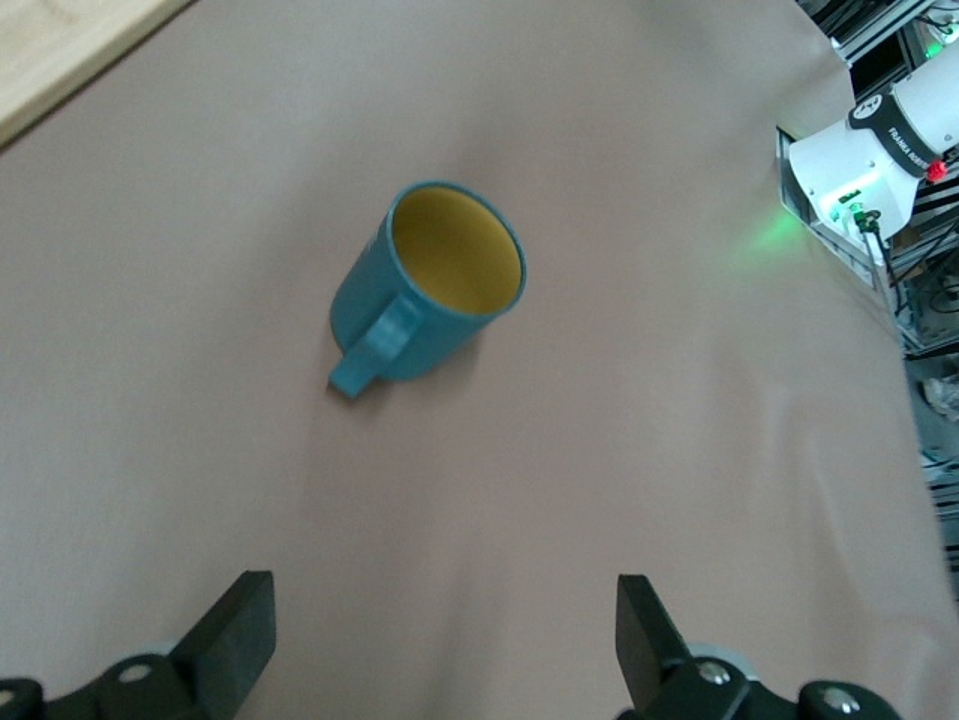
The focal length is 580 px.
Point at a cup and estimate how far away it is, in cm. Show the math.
Location: (441, 269)
Edges: (337, 342), (500, 215)
Span in the image = √((500 - 337)² + (342 - 215)²) = 207 px
True span ≈ 11.7 cm
Distance = focal length · true span / span in the image = 580 · 11.7 / 207 = 32.8 cm
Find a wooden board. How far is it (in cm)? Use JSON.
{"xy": [57, 44], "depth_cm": 30.7}
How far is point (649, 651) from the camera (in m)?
0.12
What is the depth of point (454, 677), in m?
0.31
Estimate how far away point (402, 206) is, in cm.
29.7
